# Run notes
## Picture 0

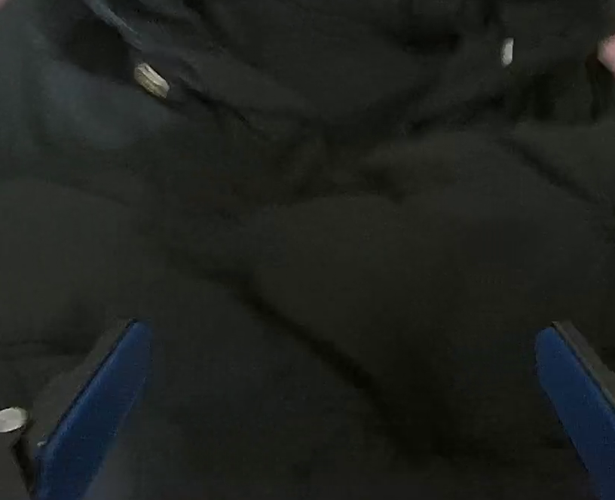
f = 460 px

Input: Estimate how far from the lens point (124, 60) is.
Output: approx. 0.228 meters
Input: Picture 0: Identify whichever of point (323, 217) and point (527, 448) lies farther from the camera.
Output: point (323, 217)
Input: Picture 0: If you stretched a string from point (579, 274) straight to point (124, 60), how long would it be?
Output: approx. 0.248 meters
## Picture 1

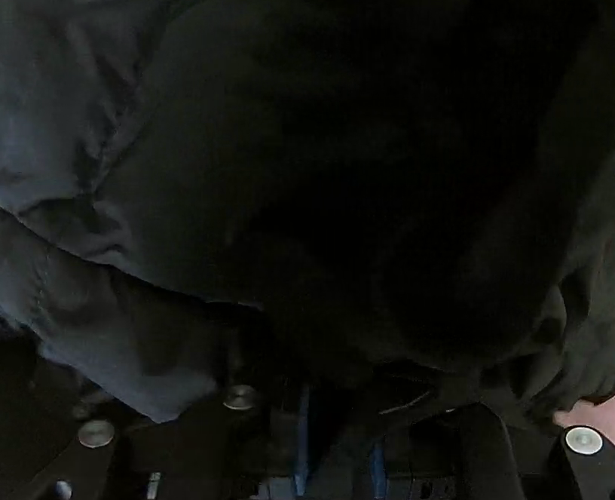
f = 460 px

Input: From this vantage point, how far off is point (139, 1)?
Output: approx. 0.114 meters
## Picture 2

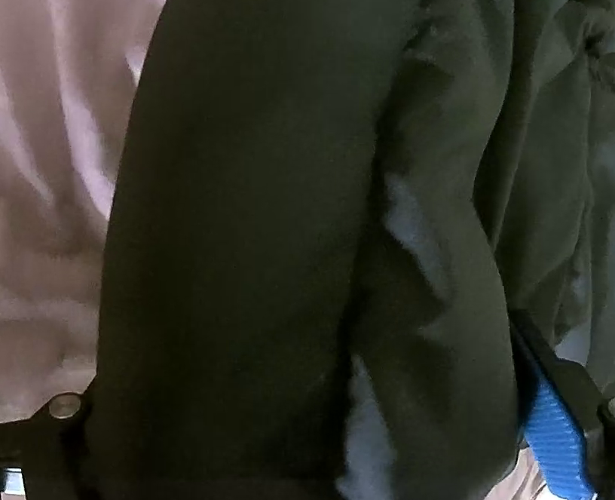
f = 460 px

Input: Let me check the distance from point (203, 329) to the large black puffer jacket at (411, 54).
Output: approx. 0.063 meters
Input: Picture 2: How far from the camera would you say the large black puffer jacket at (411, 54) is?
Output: approx. 0.081 meters
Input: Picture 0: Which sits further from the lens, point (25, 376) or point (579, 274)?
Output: point (579, 274)
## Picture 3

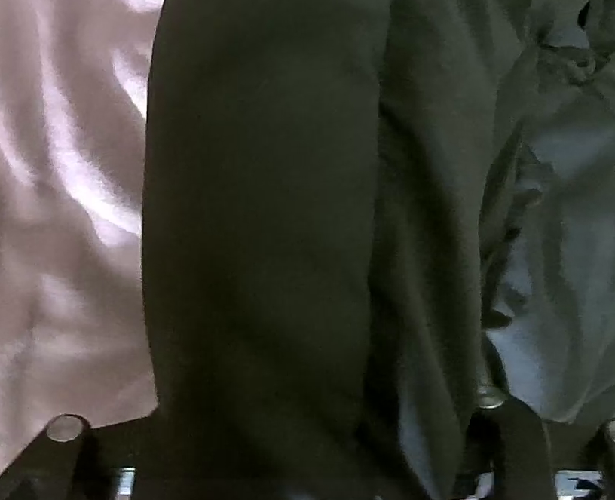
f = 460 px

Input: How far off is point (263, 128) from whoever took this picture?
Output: approx. 0.069 meters
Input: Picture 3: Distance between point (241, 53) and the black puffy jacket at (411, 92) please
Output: approx. 0.030 meters
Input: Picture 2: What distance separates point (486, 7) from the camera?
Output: approx. 0.082 meters
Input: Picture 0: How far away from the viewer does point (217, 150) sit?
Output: approx. 0.213 meters
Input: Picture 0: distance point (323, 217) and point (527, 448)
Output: approx. 0.122 meters
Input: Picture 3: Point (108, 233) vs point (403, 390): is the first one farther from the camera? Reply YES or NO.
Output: YES
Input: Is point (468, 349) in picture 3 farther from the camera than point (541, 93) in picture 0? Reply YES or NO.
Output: NO
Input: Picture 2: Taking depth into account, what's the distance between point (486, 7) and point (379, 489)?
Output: approx. 0.099 meters
